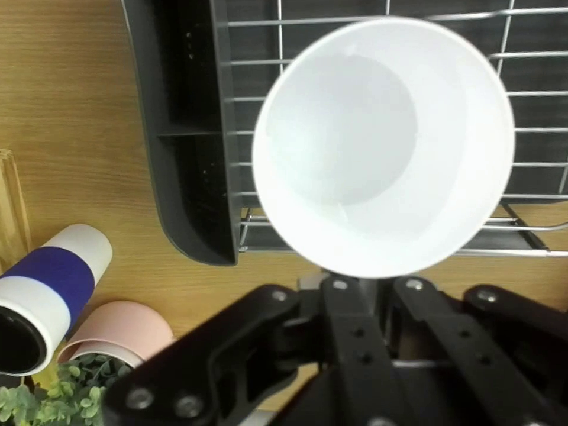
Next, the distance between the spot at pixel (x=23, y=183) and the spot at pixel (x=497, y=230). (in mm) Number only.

505

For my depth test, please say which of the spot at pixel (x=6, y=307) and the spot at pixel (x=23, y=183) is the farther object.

spot at pixel (x=23, y=183)

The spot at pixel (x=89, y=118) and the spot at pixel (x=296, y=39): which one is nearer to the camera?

spot at pixel (x=296, y=39)

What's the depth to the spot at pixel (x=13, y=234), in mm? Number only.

499

